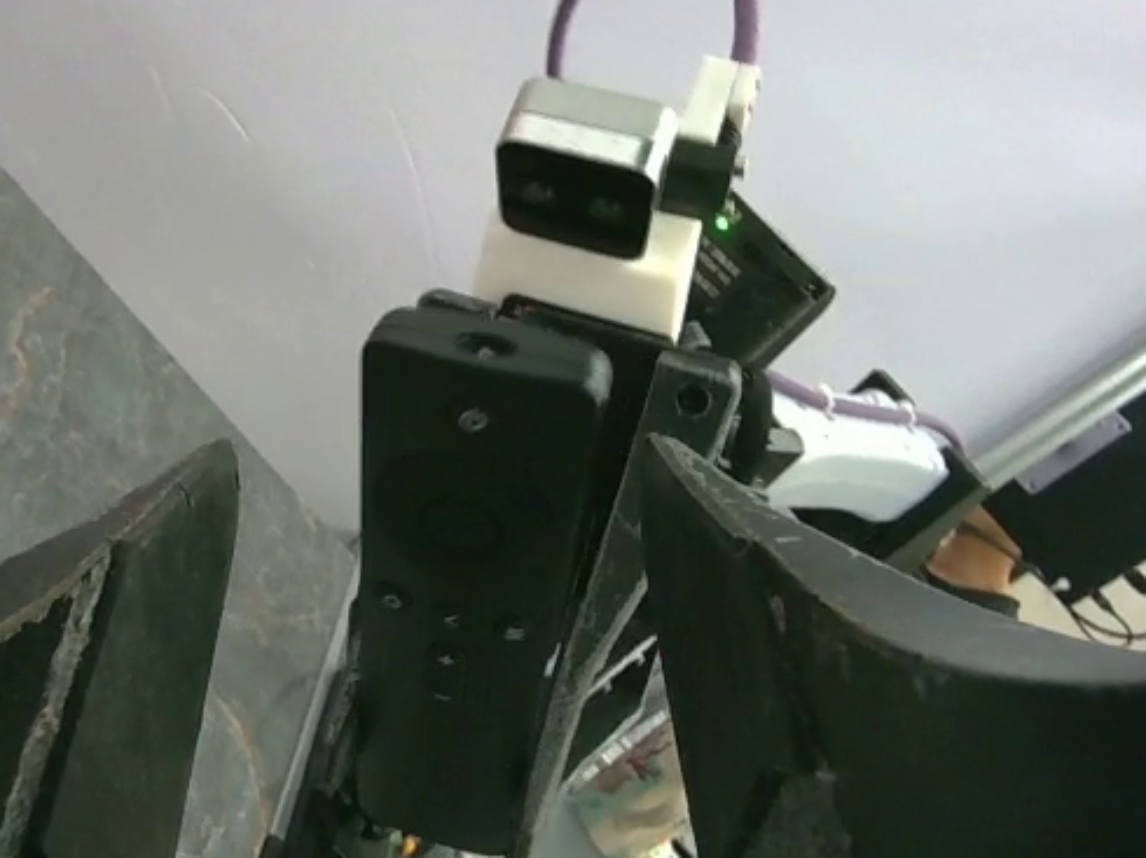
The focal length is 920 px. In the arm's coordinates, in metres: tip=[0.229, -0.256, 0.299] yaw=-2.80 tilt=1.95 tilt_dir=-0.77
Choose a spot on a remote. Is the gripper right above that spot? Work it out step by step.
Remote: at (485, 410)
Going straight down, the gripper lands at: (434, 463)
Offset right in the picture ~ -0.003 m
Offset up in the picture ~ -0.004 m
Picture right, in the arm's axes = (cos(yaw), sin(yaw)) = (cos(-2.80), sin(-2.80)) = (-0.942, -0.335)
Picture up, in the arm's axes = (-sin(yaw), cos(yaw)) = (0.335, -0.942)
Move = offset right * picture right + offset up * picture up = -0.003 * (-0.942, -0.335) + (-0.004) * (0.335, -0.942) = (0.001, 0.005) m
New position = tip + move = (0.229, -0.256) + (0.001, 0.005) = (0.230, -0.251) m
Distance to move = sqrt(0.001**2 + 0.005**2) = 0.005 m
Lined up (within 0.02 m)? 0.005 < 0.02, so yes
